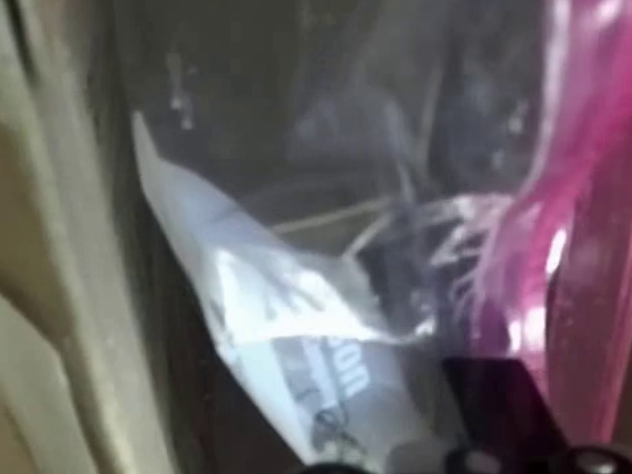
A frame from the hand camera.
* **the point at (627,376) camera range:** 7 inches
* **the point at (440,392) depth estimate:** 6 inches
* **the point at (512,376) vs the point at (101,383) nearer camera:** the point at (101,383)
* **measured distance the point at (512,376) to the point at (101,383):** 3 inches
